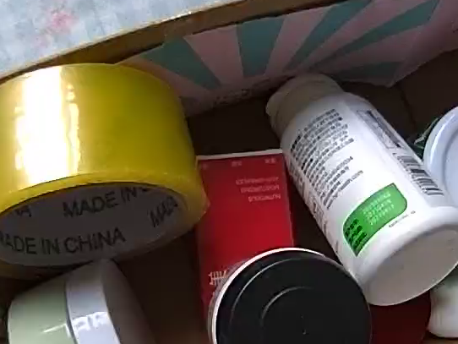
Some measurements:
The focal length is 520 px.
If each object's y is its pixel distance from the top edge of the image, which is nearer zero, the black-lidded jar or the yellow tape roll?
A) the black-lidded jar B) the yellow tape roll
B
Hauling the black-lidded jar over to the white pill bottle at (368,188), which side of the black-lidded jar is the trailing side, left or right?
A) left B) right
A
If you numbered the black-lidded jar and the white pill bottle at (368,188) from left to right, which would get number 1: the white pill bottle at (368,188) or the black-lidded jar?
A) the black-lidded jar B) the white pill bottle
A
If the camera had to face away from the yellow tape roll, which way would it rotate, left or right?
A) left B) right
B
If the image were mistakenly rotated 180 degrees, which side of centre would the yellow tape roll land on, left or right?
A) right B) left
A
